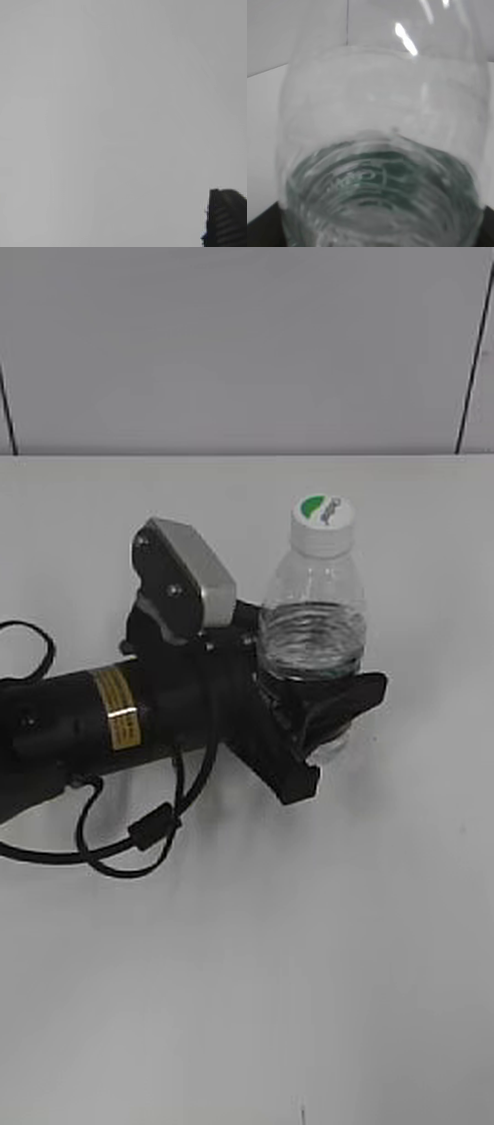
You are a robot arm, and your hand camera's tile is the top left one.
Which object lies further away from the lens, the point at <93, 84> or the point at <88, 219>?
the point at <93, 84>
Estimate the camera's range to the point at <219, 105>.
about 45.7 centimetres
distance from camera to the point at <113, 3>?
about 52.7 centimetres
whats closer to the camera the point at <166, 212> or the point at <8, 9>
the point at <166, 212>
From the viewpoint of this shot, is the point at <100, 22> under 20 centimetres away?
no
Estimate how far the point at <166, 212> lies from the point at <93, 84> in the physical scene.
about 14.4 centimetres
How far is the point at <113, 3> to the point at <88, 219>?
about 25.9 centimetres
